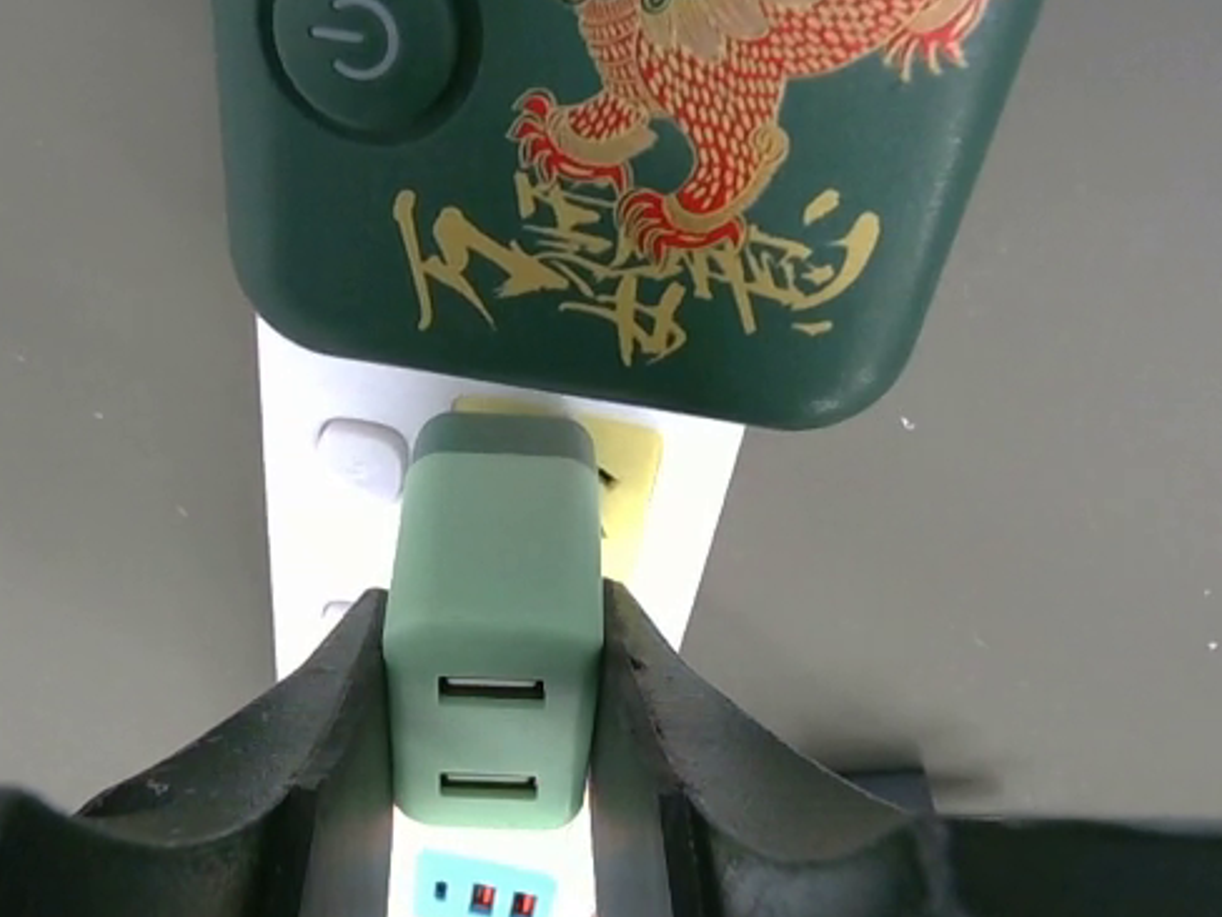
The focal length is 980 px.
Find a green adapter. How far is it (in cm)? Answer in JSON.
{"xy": [492, 615], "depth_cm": 11.4}
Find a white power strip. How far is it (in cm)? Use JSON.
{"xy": [341, 422], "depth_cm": 15.3}
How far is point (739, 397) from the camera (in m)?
0.100
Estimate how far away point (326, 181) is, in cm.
9.3
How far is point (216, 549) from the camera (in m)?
0.224
